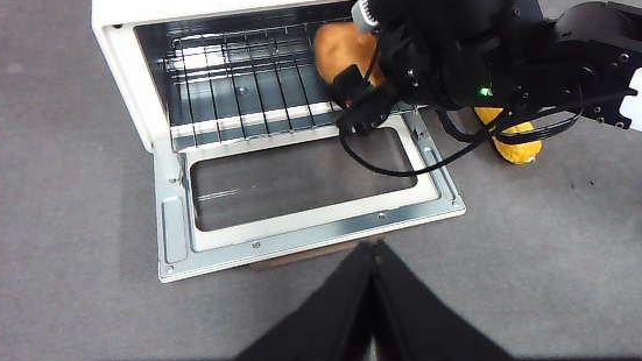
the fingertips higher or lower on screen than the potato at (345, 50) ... lower
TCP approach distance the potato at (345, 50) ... 378 millimetres
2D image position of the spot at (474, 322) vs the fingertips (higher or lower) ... lower
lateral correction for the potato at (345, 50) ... left
